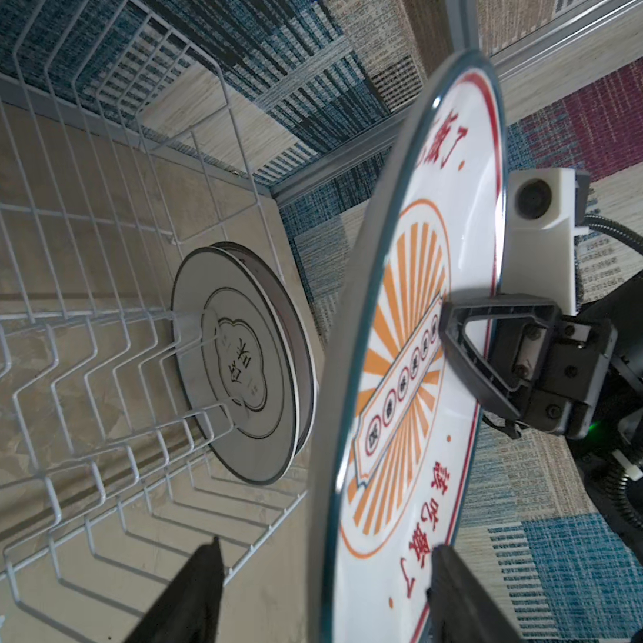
1. Sorting the image centre and the dish rack at (39, 285) by x descending, which comes first, the centre or the object?
the centre
2. To drag the dish rack at (39, 285) toward the middle of the image, which side of it do you hold, left or right?
right
